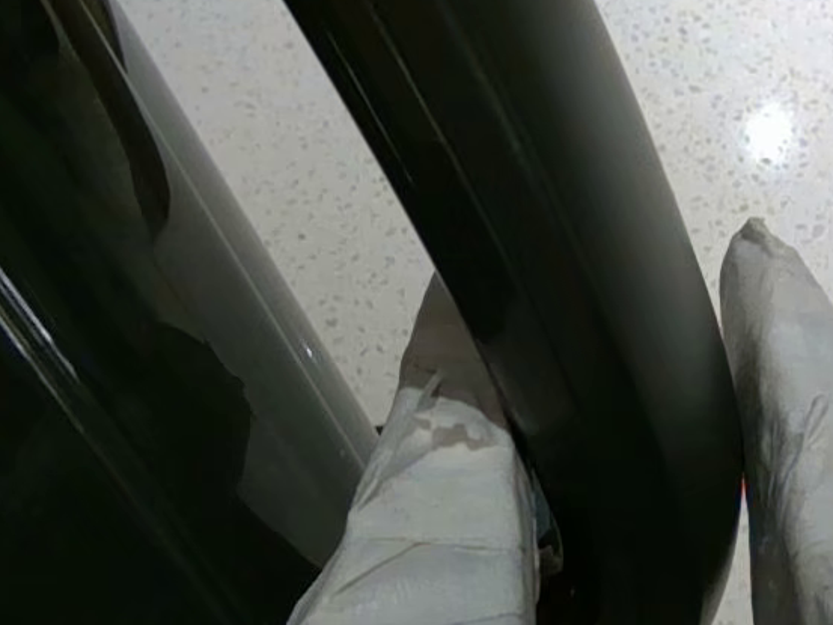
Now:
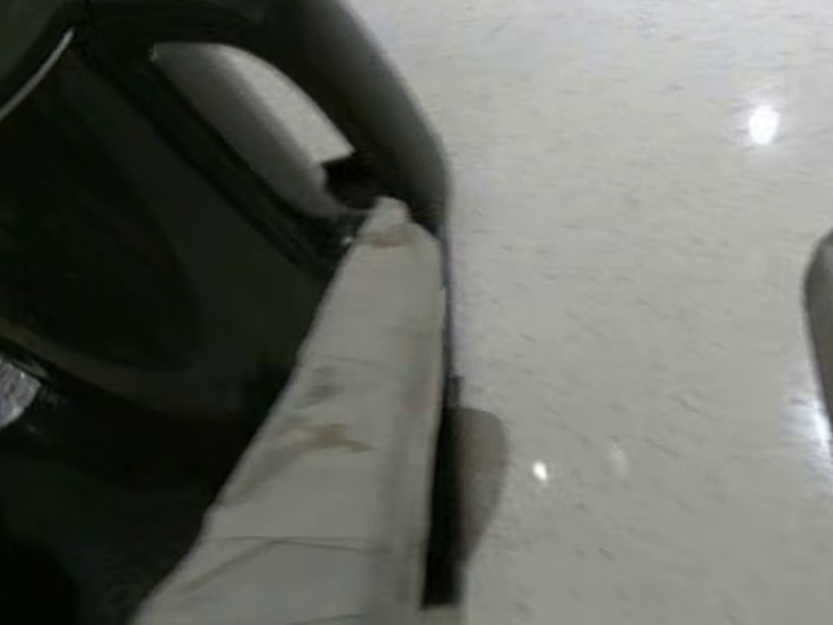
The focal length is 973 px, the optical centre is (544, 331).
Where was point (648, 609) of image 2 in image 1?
out of view
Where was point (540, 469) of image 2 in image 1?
out of view
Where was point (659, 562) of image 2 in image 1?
out of view
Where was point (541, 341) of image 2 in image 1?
out of view
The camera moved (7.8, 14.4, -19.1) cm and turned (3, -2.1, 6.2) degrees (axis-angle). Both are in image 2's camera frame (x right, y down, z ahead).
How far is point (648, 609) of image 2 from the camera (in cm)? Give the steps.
Match in image 1: out of view, so can't triangulate
Depth ≈ 36.1 cm
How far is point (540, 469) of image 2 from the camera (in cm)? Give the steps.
Match in image 1: out of view, so can't triangulate
Depth ≈ 39.7 cm
